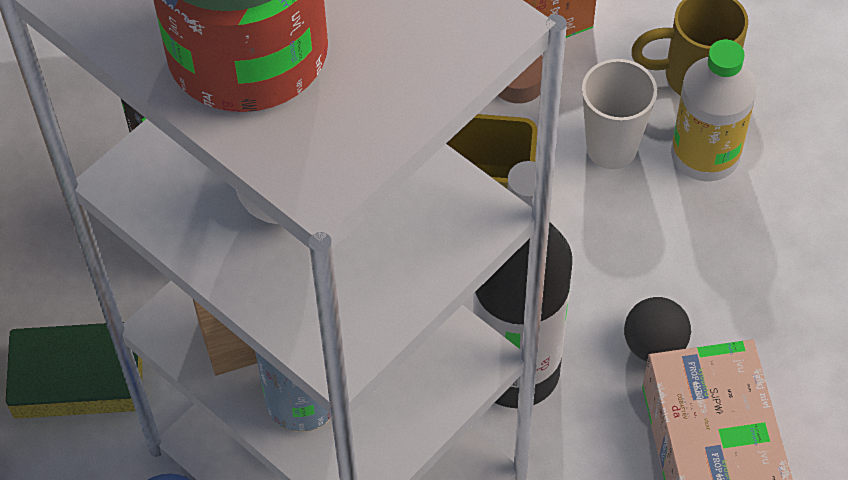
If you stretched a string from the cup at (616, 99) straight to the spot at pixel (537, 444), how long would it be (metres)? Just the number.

0.33

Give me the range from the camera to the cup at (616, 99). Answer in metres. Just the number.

1.67

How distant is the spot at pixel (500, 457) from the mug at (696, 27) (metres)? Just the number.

0.47

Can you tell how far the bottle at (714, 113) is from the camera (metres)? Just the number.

1.59

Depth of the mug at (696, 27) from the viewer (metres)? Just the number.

1.73

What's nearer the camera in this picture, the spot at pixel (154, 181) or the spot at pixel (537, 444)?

spot at pixel (154, 181)

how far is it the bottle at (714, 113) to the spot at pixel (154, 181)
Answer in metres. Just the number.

0.58

